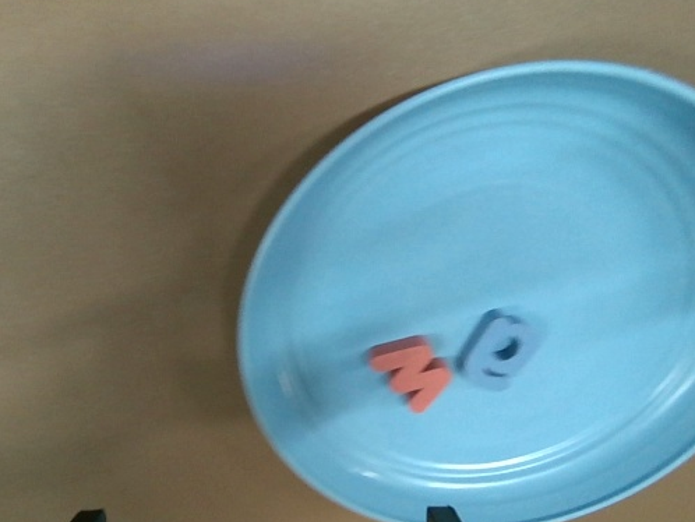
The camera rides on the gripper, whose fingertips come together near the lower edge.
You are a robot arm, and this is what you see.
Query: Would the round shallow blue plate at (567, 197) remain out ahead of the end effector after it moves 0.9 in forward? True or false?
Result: true
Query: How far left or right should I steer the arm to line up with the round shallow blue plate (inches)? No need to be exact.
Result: right: 4 in
